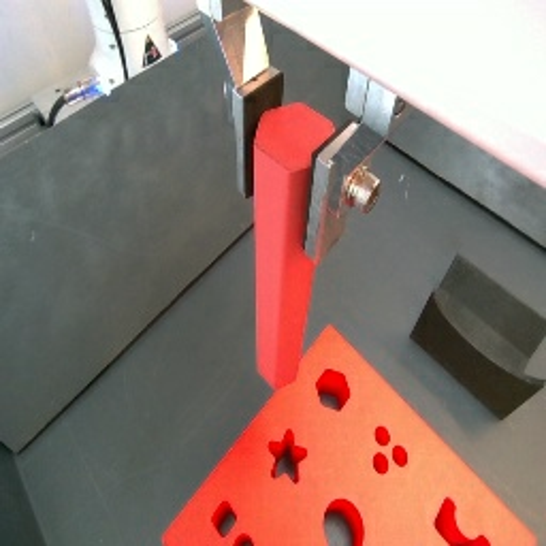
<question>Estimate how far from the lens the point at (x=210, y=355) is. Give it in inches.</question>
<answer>About 16.4 inches from the camera.</answer>
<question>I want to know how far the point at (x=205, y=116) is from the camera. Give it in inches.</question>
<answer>Estimated at 18.1 inches.</answer>
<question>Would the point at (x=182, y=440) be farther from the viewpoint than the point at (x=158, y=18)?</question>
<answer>nope</answer>
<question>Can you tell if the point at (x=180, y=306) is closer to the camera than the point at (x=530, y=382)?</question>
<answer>nope</answer>
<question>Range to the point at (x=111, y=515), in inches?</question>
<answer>Around 13.2 inches.</answer>
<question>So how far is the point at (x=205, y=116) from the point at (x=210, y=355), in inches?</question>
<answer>9.6 inches or so.</answer>
